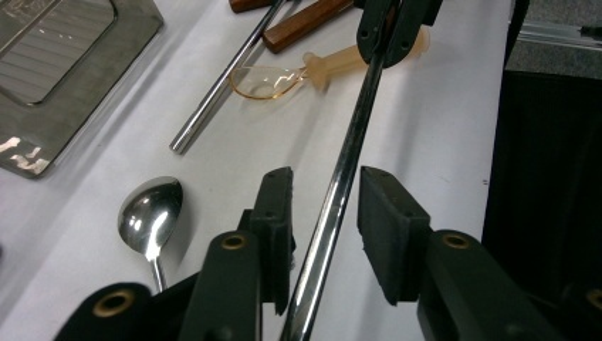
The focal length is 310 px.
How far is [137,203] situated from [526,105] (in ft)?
0.966

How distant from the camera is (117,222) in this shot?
0.570 ft

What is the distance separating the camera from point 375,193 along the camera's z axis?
0.290ft

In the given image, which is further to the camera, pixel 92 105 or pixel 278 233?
pixel 92 105

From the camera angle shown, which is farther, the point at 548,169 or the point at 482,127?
the point at 548,169

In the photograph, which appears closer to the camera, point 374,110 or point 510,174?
point 374,110

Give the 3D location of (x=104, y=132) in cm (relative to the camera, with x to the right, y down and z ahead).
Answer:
(-12.9, -2.4, 20.2)

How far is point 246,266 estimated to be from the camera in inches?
2.42

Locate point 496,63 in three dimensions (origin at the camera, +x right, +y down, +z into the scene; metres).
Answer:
(0.126, -0.068, 0.195)

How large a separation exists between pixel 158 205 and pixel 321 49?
0.147m

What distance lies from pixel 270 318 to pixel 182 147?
0.375 ft

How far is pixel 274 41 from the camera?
0.689 ft

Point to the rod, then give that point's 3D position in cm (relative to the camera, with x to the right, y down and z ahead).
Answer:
[341,185], at (1.3, 0.5, 9.3)

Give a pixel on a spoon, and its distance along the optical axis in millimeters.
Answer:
[149, 213], 165 millimeters

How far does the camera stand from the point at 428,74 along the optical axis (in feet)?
0.644

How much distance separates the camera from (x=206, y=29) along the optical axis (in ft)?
0.775

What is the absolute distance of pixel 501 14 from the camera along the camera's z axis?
213mm

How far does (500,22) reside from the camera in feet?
0.689

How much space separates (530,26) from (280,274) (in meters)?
1.283
